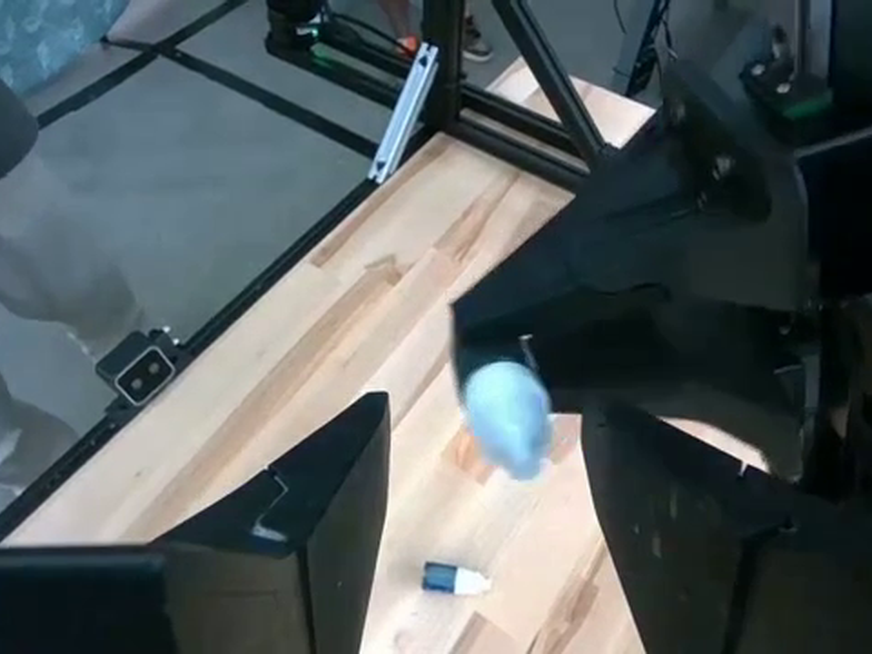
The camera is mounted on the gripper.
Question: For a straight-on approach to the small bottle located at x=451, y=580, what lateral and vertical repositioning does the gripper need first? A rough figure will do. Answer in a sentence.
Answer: Centering the claw on the small bottle located at x=451, y=580 means moving it 0 centimetres to the left and 26 centimetres down.

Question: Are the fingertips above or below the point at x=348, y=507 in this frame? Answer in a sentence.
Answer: The fingertips appear above the point at x=348, y=507 in the frame.

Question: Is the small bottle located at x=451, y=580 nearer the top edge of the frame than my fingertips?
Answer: No.

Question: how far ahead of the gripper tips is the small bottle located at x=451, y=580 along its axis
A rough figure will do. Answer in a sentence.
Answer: In the pointing direction, the distance still to close between the jaws and the small bottle located at x=451, y=580 is 23 centimetres.

